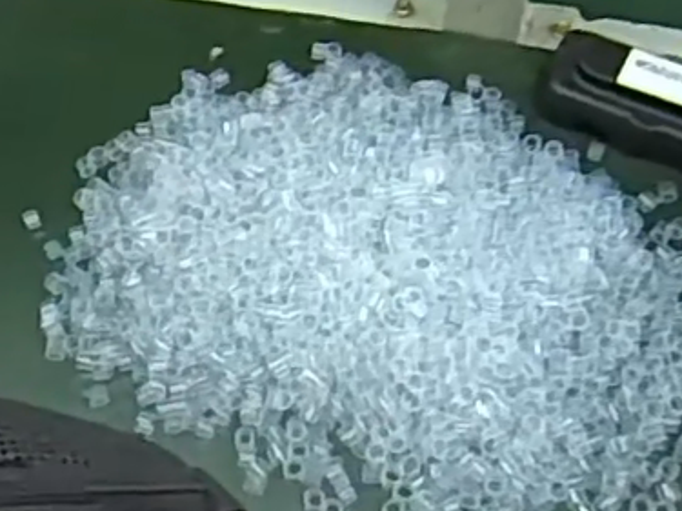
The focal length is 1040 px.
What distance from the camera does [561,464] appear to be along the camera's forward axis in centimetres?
42.8

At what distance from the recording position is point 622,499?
1.396 ft

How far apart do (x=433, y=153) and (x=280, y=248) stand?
90 mm

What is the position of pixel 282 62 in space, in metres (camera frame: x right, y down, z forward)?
(-0.030, -0.098, 0.532)

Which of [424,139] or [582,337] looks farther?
[424,139]

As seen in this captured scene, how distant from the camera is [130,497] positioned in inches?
14.69

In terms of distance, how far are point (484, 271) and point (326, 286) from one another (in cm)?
6.9

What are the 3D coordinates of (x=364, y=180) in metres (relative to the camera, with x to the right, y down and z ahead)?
(0.011, -0.035, 0.487)

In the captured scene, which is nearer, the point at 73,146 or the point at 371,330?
the point at 371,330

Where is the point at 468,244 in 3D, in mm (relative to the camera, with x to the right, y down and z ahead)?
(56, -5, 463)

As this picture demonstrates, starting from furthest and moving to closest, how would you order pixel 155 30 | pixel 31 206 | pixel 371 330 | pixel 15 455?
1. pixel 155 30
2. pixel 31 206
3. pixel 371 330
4. pixel 15 455

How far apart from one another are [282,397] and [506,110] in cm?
19.0

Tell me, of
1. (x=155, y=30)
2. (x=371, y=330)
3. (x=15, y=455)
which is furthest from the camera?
(x=155, y=30)

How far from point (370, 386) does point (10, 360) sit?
159mm

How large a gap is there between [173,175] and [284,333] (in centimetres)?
10.2

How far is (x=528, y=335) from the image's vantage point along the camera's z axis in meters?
0.448

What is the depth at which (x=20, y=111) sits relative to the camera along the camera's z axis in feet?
1.727

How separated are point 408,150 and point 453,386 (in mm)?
126

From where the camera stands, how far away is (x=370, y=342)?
1.451 feet

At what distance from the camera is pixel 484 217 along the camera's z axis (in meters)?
0.472

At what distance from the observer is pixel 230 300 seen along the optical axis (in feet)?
1.499

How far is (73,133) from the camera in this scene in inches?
20.40
